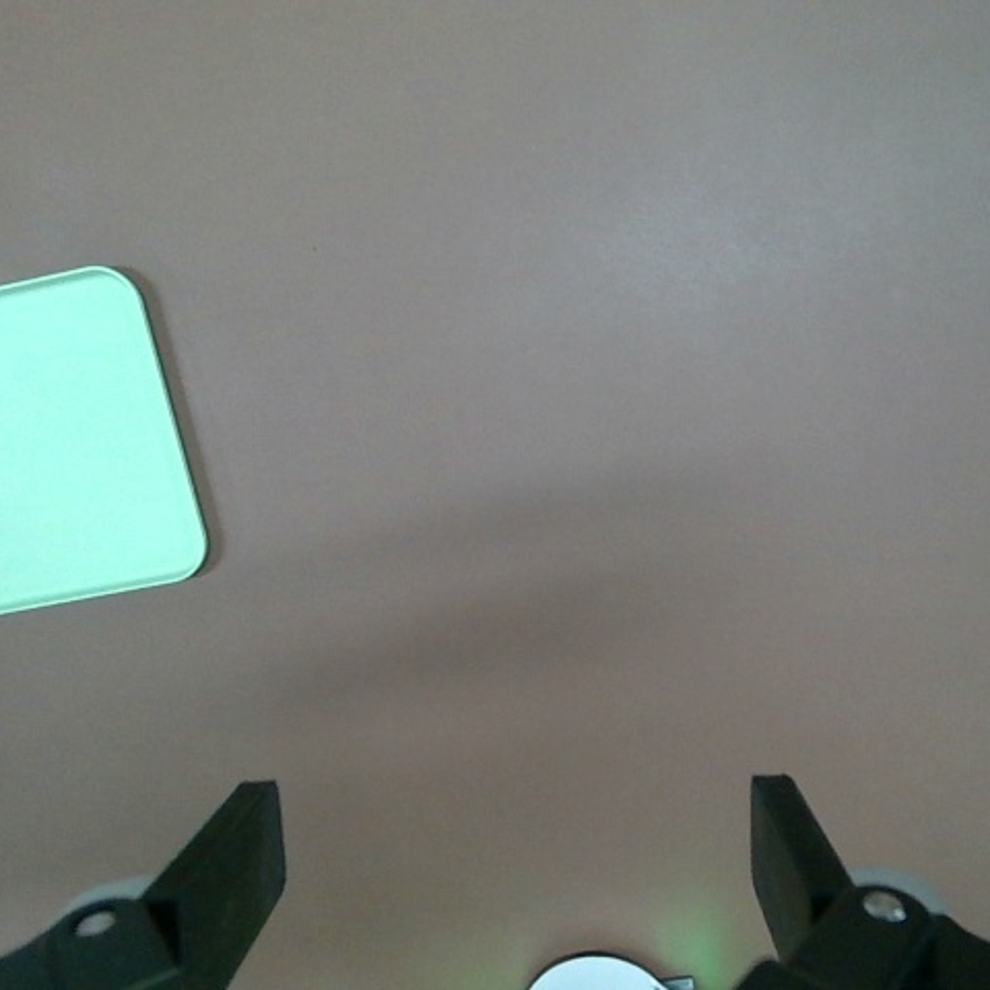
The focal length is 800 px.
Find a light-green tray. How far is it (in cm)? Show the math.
Position in the image: (50, 489)
Opposite edges: (1, 288), (58, 600)
Span in the image = √((58 - 1)² + (600 - 288)²) = 317 px
Real span ≈ 26.8 cm
Depth = focal length × real span / span in the image = 800 × 26.8 / 317 = 67.6 cm
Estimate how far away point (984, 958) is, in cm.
10.0
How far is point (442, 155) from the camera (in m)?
0.614
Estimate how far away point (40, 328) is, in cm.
65.5
